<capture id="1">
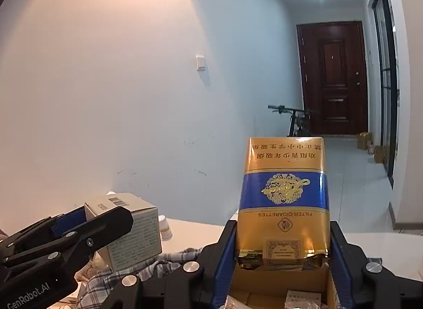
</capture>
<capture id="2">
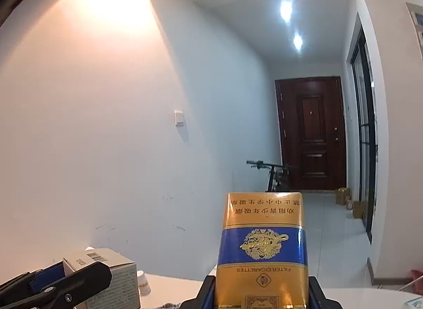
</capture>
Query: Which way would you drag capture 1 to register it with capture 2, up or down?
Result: down
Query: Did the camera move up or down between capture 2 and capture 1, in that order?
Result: down
